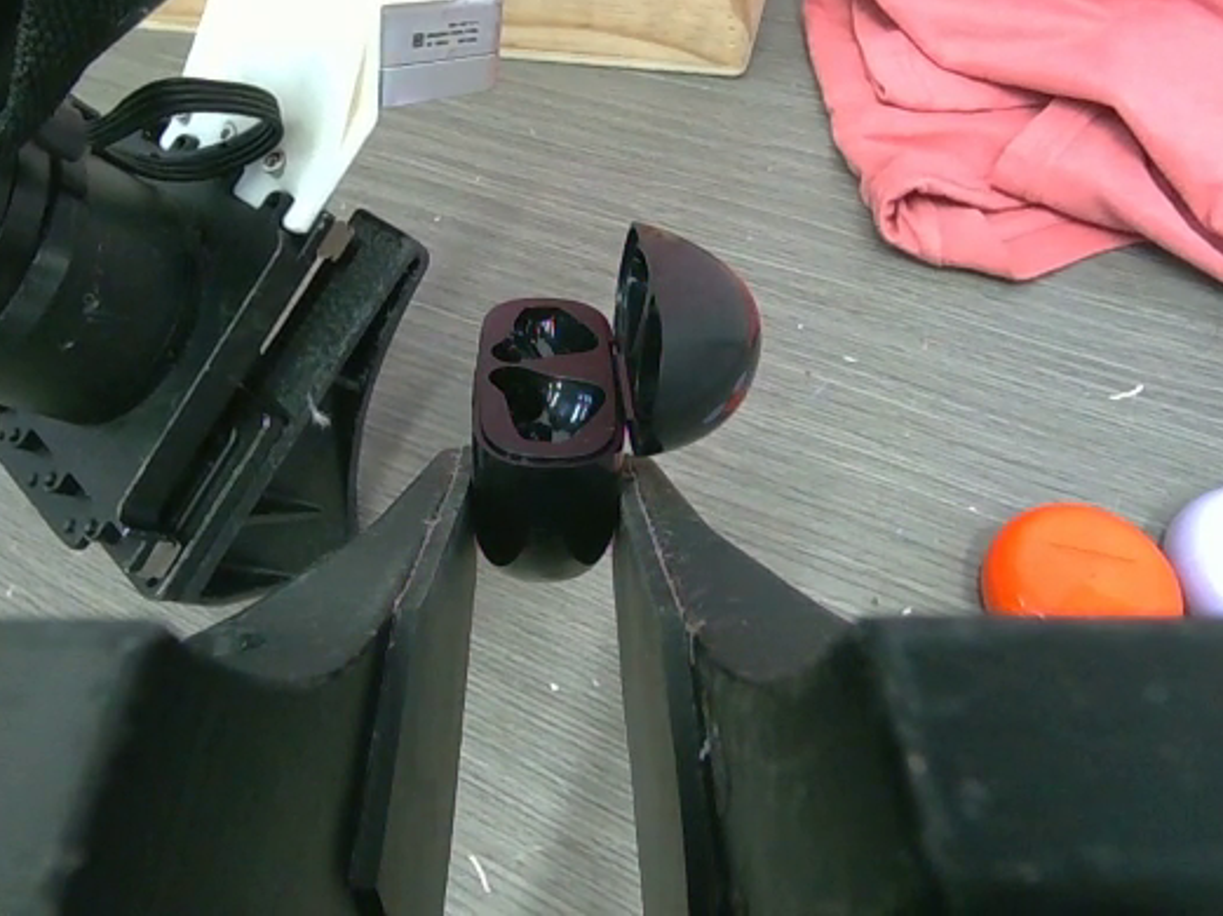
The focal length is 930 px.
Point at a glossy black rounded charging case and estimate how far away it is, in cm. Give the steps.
Location: (573, 388)
Opposite edges: (473, 513), (709, 255)
Span in pixels = sqrt((709 - 473)^2 + (513 - 255)^2) = 350 px
Real span ≈ 4.8 cm
Distance from the camera = focal length * real span / span in pixels = 930 * 4.8 / 350 = 12.8 cm
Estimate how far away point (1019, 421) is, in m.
0.295
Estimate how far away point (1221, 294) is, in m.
0.317
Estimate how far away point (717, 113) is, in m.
0.400
